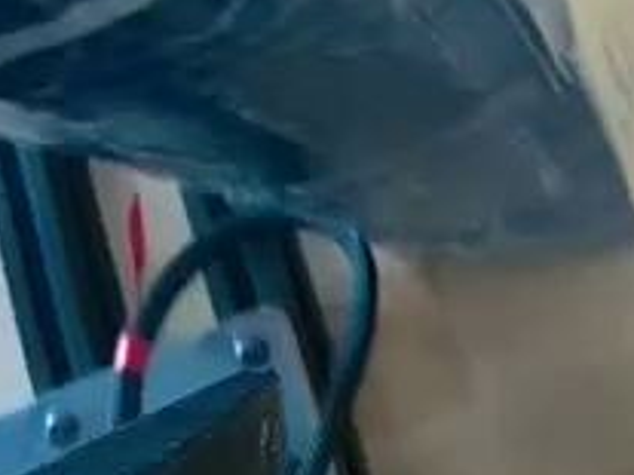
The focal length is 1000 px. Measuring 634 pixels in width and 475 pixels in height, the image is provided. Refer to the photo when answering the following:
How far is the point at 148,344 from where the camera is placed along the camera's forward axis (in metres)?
0.270

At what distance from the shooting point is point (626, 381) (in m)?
0.242

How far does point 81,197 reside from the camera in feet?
0.999

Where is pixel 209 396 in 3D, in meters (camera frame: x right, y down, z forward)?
(-0.010, 0.016, 0.103)

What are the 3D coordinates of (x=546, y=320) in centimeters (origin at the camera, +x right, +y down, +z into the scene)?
(5.9, 2.2, 25.3)

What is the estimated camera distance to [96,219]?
0.997 ft

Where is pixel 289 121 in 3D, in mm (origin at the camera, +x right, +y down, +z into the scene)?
(-3, -17, 149)

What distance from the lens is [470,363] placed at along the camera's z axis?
0.853 ft

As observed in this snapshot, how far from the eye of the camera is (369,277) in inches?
9.36

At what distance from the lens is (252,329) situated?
0.263 meters

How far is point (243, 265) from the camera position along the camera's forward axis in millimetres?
276

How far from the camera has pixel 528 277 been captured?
0.840 ft
